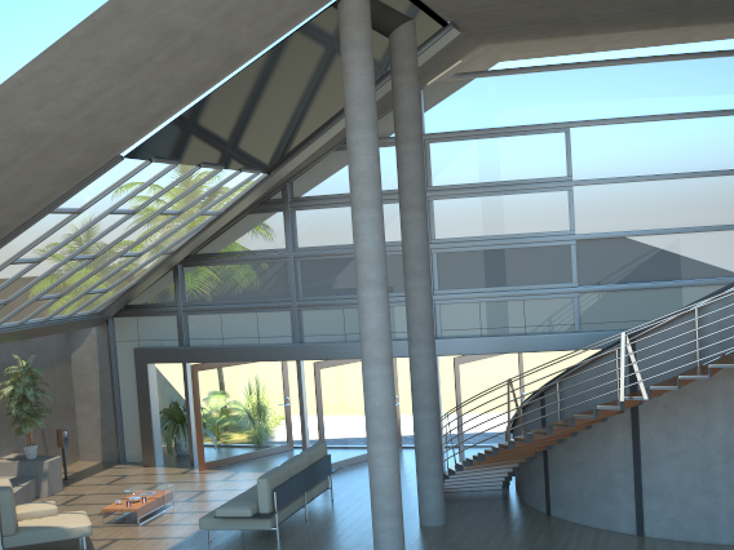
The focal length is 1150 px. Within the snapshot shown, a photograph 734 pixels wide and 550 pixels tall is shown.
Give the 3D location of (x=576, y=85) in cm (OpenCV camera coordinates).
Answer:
(347, -312, 1906)

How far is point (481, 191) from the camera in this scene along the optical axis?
763 inches

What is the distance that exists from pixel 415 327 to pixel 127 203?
4.37 meters

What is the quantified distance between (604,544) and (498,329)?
5809mm

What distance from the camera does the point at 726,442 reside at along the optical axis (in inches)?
542

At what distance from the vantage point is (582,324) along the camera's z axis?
1917 cm

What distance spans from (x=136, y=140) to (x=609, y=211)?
8441 millimetres

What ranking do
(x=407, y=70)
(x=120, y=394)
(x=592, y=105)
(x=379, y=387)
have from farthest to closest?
(x=120, y=394)
(x=592, y=105)
(x=407, y=70)
(x=379, y=387)

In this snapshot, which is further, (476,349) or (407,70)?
(476,349)

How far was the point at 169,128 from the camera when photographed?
14218 mm

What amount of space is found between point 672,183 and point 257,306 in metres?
7.56

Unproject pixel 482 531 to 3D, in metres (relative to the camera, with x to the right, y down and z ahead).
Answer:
(1.57, 3.47, 15.31)

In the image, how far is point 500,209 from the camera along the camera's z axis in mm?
19385

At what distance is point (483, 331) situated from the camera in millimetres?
19530

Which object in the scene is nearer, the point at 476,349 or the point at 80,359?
the point at 476,349

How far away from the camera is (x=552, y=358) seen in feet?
117

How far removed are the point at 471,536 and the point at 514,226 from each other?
6144 mm

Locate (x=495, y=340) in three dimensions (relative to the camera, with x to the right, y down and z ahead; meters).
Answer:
(2.16, 1.10, 19.21)

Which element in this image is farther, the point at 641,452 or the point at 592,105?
the point at 592,105

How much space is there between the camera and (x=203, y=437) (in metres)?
21.1

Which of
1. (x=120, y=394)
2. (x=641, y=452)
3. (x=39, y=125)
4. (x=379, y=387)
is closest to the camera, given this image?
(x=39, y=125)

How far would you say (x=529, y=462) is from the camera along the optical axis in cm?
1647

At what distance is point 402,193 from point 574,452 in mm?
4226
